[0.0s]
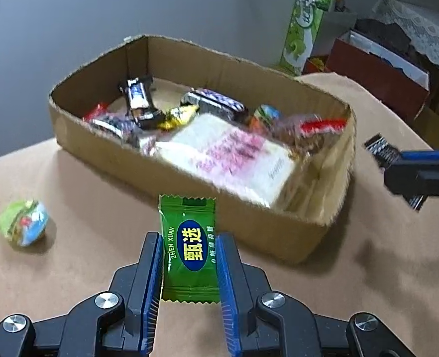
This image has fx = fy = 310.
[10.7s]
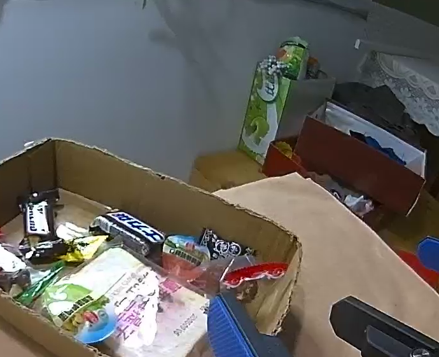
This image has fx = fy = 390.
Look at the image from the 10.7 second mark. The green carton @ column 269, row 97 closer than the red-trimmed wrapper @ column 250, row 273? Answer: no
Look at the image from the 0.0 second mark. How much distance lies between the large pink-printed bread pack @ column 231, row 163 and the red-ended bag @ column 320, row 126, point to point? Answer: approximately 8.9 cm
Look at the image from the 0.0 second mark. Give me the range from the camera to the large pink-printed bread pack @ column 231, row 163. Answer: approximately 23.0 cm
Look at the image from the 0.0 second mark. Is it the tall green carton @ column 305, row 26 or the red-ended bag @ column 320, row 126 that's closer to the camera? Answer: the red-ended bag
